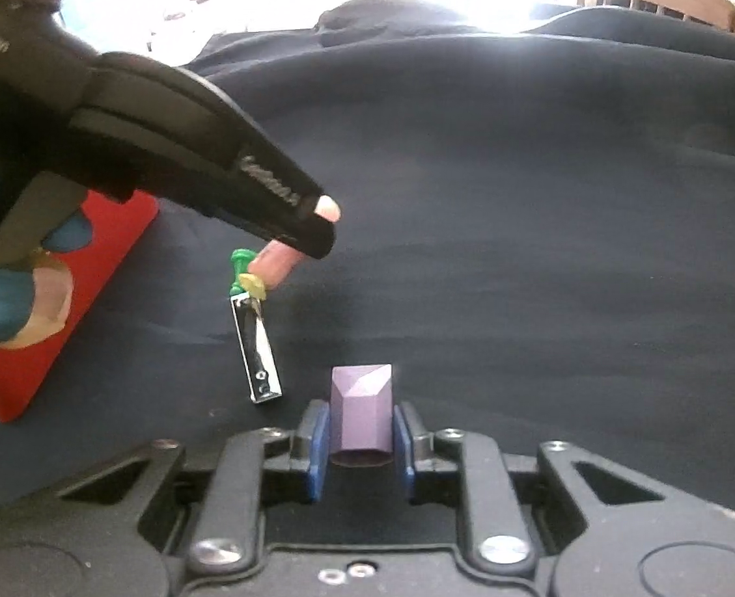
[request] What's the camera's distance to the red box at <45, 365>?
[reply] about 22.4 cm
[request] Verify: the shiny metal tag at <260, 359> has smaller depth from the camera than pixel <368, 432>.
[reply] no
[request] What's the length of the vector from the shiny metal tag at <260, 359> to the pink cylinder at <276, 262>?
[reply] about 4.2 cm
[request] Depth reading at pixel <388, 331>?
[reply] about 21.2 cm
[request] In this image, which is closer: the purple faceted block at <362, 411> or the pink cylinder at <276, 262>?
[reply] the purple faceted block
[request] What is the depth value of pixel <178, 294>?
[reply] about 24.8 cm
